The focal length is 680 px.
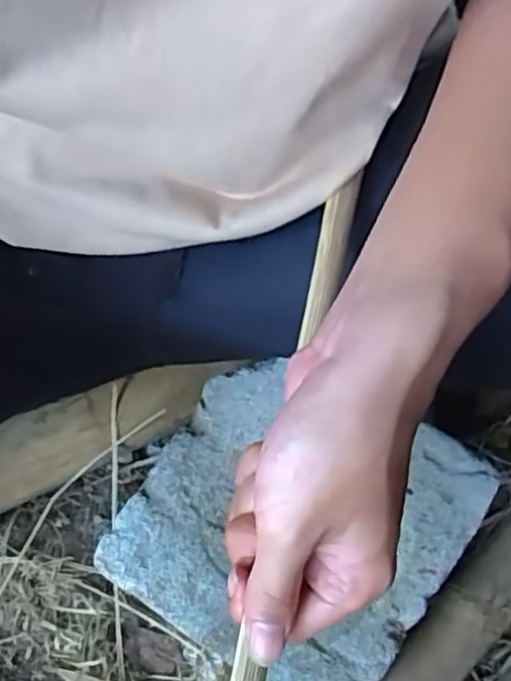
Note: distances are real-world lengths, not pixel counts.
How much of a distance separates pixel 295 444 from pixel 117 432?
261mm

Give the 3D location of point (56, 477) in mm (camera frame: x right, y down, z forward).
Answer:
(-142, 99, 468)

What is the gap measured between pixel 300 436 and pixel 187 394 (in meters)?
0.252

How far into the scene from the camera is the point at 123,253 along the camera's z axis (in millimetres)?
348

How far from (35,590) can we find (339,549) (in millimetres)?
326

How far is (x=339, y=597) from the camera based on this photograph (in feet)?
0.834

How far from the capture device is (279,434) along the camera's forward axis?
247mm

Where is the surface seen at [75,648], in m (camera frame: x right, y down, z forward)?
(-0.134, 0.227, 0.455)

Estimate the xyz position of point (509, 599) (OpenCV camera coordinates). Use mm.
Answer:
(175, 180, 446)

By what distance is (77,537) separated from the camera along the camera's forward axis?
51.1 centimetres

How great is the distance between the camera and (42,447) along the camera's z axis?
0.457m

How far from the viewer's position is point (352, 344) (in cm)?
25.4

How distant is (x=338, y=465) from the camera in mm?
233

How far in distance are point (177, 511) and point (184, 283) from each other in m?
0.145

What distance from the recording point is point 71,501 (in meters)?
0.528

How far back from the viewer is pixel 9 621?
472 mm

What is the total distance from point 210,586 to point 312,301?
0.629ft
